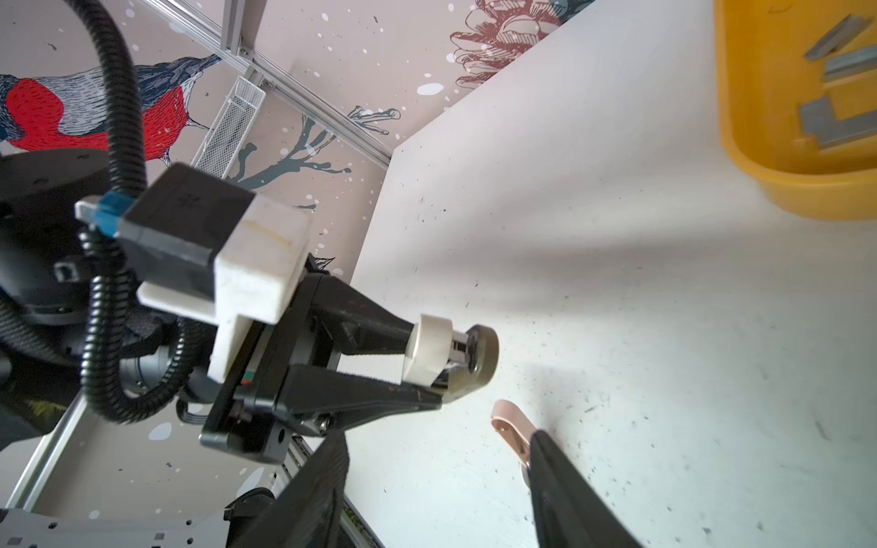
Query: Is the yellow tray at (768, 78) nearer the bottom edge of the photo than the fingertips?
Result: No.
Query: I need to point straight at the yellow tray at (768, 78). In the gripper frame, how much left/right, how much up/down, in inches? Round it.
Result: 10 in right, 4 in up.
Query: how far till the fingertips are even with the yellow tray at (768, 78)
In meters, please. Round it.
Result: ~0.20 m.
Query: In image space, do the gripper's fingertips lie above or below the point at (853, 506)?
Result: Above.
